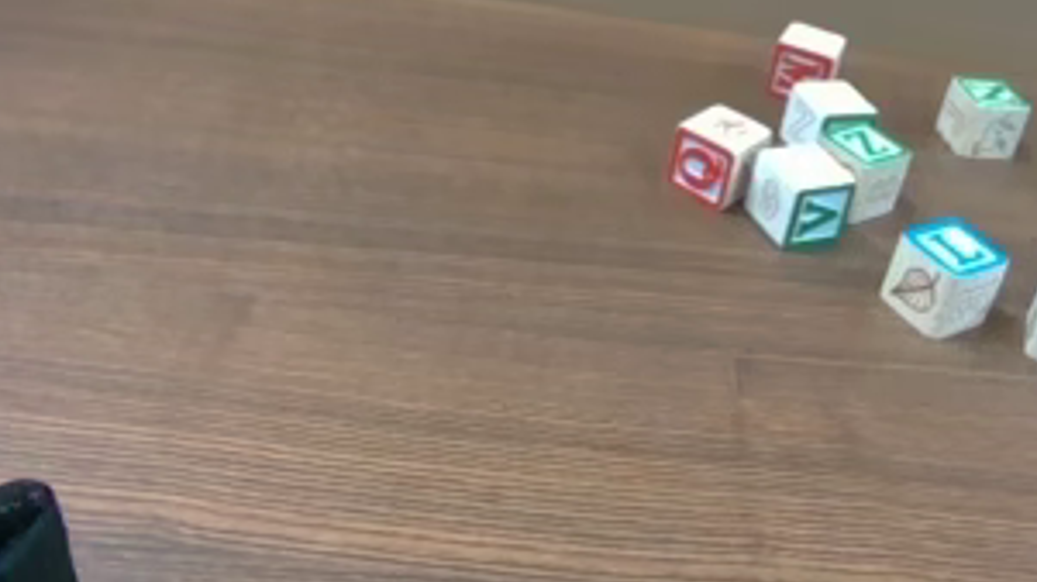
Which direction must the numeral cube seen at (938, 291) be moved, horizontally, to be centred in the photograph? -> Left
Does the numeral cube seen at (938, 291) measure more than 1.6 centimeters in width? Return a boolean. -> True
